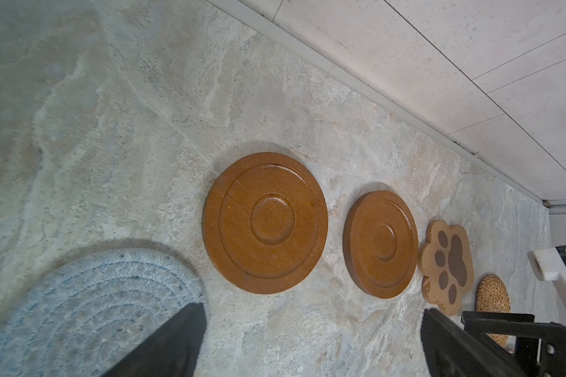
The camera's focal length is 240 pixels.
Let me check the distance from the wooden disc at x=266, y=221 to the crochet mat at x=91, y=305.
=> 11.7 centimetres
Could you tell me whether the wooden disc at x=266, y=221 would fit into a gap 30 centimetres wide?
=> Yes
What is the depth value of the wooden disc at x=266, y=221?
=> 20.1 centimetres
